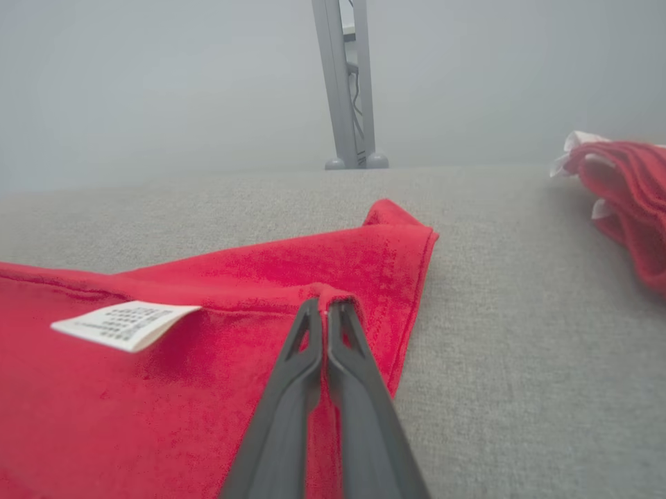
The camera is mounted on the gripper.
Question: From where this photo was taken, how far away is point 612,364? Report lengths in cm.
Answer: 14.5

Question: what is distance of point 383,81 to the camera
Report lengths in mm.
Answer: 536

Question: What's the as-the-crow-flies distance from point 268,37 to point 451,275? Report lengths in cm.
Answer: 48.9

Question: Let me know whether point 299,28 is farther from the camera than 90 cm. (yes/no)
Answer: No

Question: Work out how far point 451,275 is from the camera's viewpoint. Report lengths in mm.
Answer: 195

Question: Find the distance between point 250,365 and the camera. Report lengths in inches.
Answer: 5.5

